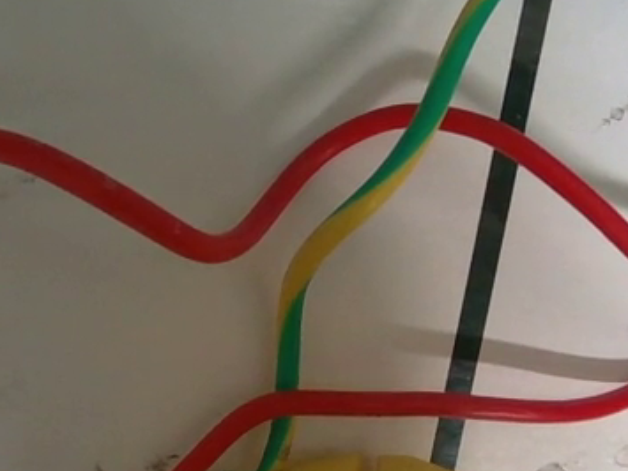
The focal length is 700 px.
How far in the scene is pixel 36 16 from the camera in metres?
0.080

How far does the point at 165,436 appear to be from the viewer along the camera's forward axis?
8.9cm

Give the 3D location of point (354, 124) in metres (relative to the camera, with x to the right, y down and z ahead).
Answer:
(0.005, -0.014, 0.087)

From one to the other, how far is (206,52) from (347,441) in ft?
0.173

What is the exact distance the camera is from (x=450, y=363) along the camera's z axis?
0.094 m

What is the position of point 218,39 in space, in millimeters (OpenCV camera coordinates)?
(-11, -23, 83)

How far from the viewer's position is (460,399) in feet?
0.307

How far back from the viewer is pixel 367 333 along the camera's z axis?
0.091 m

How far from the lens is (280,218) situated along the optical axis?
8.7cm

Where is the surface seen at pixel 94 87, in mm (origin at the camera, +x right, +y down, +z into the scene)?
(-25, -17, 82)

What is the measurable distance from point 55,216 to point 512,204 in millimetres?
57

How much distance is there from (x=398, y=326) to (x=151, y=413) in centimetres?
3.3

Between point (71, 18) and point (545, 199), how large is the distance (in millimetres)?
63

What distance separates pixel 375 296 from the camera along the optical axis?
0.091m

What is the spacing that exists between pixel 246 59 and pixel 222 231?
2.1 centimetres

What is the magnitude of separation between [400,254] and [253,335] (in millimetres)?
21

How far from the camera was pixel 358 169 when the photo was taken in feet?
0.288

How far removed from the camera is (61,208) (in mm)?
83
